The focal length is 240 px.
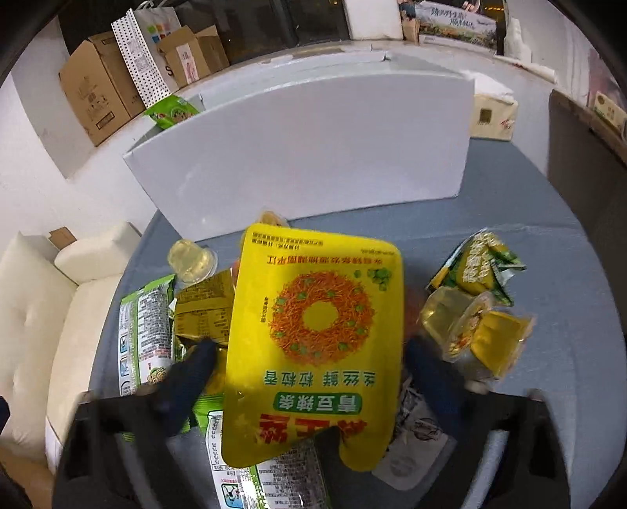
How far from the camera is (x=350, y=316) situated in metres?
0.106

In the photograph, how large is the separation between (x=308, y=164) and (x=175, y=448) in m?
0.234

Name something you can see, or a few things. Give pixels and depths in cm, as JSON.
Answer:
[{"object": "yellow pouch", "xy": [318, 336], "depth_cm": 10.4}]

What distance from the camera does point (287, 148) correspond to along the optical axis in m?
0.155

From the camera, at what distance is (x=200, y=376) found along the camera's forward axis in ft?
0.281

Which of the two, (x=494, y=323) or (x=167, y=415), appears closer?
(x=167, y=415)

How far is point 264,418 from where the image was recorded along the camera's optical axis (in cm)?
8.7

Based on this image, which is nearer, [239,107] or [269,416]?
[269,416]

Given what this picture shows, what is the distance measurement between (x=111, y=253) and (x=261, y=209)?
26.96 inches

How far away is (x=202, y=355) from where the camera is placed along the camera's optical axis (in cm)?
9.3

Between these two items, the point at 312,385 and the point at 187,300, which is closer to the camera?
the point at 312,385

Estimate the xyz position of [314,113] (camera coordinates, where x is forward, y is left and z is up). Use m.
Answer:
(0.134, -0.003, 0.103)

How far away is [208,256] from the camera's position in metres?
0.204

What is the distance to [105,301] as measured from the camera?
59.6 cm

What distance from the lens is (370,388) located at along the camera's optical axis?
86 mm

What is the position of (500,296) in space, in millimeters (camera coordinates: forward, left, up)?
(104, -108, -15)

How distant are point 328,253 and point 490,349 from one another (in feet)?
0.361

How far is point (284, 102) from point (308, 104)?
0.051 ft
